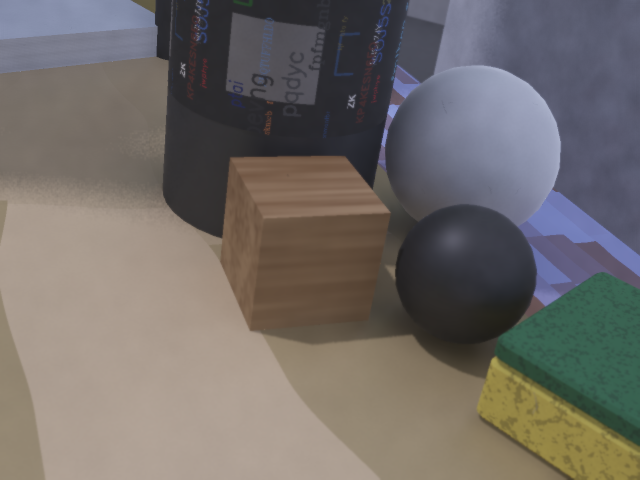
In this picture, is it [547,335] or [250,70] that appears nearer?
[547,335]

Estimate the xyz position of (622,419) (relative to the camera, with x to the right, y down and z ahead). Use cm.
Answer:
(6.7, 4.0, 18.2)

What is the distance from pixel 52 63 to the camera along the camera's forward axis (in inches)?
15.11

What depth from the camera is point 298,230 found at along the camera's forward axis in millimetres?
219

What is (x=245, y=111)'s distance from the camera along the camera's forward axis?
24.9cm

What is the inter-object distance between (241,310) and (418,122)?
0.279ft

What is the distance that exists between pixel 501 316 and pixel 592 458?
0.147ft

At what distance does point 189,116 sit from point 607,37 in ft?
1.73

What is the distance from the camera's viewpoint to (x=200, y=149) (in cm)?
26.2

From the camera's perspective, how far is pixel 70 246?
0.26 meters

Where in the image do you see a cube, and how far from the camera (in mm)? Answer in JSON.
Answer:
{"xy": [301, 240], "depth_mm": 221}

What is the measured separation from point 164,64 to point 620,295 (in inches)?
10.42

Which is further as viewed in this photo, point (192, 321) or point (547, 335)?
point (192, 321)

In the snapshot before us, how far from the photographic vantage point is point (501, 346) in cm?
20.0

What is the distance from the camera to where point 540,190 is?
26.9 cm

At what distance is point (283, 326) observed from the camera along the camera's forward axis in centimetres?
23.4

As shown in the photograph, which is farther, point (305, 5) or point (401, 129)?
point (401, 129)

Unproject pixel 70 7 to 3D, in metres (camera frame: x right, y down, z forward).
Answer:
(-0.127, -0.118, 0.418)
